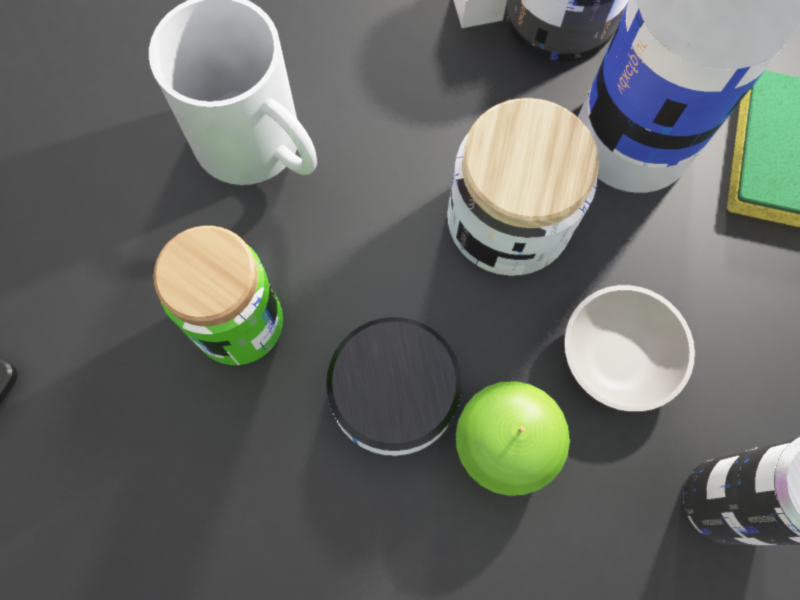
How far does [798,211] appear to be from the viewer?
21.25 inches

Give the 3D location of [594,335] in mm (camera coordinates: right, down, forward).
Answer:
(131, 24, 533)

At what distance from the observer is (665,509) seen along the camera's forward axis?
0.504m

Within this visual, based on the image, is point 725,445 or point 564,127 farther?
point 725,445

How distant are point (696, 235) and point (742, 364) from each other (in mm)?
96

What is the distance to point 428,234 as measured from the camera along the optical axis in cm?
55.8

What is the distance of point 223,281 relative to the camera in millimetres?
433

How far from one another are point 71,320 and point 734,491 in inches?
16.86

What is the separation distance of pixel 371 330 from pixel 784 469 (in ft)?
0.801

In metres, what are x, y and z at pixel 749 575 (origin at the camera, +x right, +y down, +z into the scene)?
(0.218, 0.172, 0.492)

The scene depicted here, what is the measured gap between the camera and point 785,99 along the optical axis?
56.4 centimetres

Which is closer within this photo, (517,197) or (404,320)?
(517,197)

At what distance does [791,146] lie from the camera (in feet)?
1.815

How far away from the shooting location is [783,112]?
1.841 feet

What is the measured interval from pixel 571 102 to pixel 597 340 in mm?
184

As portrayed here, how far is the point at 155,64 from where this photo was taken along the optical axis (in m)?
0.473

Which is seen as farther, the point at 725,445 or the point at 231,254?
the point at 725,445
